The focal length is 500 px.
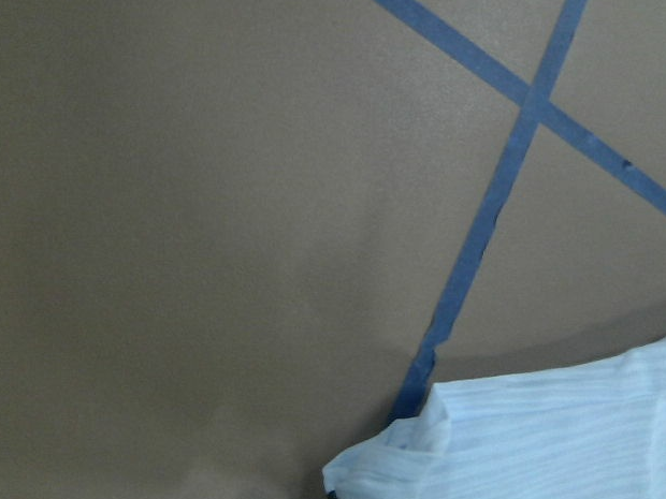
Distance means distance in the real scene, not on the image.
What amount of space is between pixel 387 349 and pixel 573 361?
0.08 m

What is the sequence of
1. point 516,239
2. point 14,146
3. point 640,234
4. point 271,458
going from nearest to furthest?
point 14,146 → point 271,458 → point 516,239 → point 640,234

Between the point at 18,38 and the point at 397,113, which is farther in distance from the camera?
the point at 397,113

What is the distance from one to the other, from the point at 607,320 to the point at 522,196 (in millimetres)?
66

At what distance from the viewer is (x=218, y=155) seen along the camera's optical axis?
0.504 feet

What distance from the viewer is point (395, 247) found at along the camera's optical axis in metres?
0.17

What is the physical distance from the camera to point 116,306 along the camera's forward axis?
0.14 meters

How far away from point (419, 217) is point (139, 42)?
0.343ft

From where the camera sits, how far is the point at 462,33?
18.4 cm

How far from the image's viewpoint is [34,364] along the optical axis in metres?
0.14

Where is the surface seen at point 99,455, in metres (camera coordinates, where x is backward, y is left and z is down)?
(-0.142, 0.066, 0.059)

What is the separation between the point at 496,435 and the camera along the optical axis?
0.606ft

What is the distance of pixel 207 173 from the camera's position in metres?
0.15

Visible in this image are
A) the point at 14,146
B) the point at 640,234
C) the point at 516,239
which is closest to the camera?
the point at 14,146

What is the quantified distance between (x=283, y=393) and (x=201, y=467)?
0.106 feet

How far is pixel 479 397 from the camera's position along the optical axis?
18.3cm

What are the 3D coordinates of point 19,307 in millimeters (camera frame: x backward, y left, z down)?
(-136, 85, 16)

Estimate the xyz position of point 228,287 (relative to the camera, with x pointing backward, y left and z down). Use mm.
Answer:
(-154, 32, 12)

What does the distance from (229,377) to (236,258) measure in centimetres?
3.7

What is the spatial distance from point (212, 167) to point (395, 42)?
0.08 m

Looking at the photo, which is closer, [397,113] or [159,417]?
[159,417]

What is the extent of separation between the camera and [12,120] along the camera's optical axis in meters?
0.14

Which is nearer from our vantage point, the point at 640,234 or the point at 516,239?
the point at 516,239
